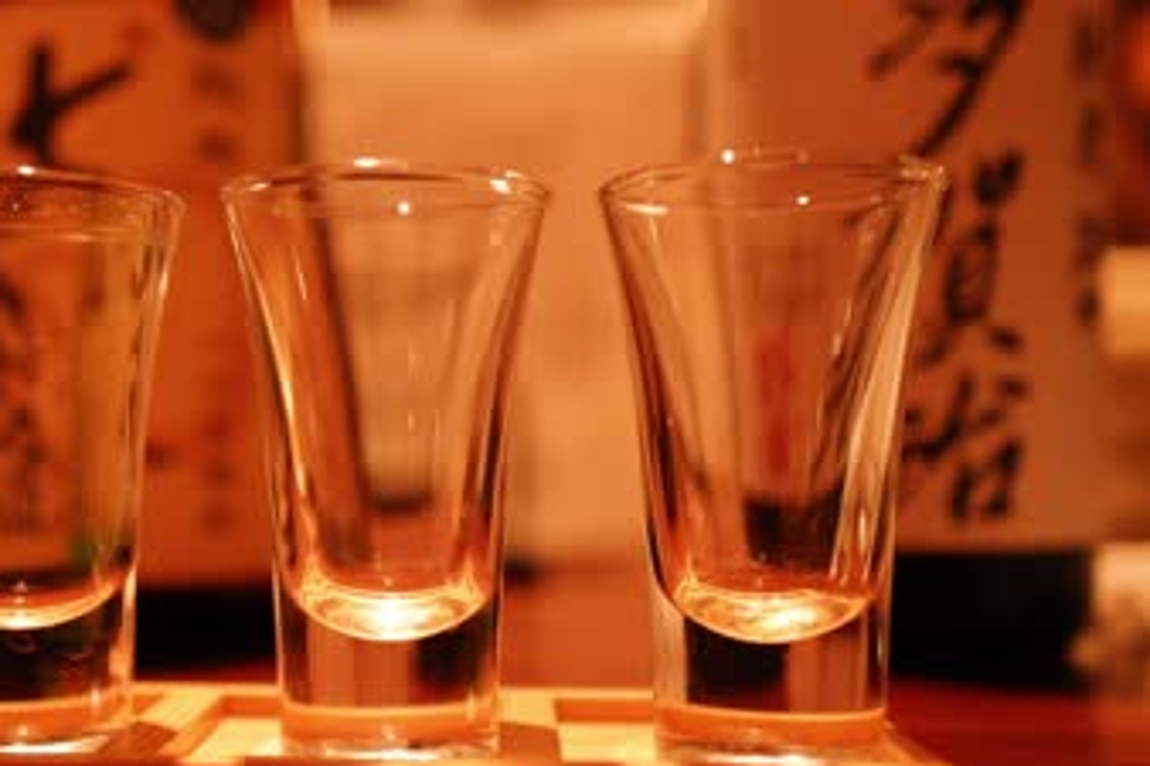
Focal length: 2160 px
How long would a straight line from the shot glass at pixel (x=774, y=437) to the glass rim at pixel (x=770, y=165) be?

2.1 in

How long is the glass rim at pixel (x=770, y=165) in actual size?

2.6 in

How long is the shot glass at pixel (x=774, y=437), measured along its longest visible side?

4.6 in

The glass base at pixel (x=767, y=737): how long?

1.7 in

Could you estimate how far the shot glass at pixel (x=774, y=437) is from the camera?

16.7 in

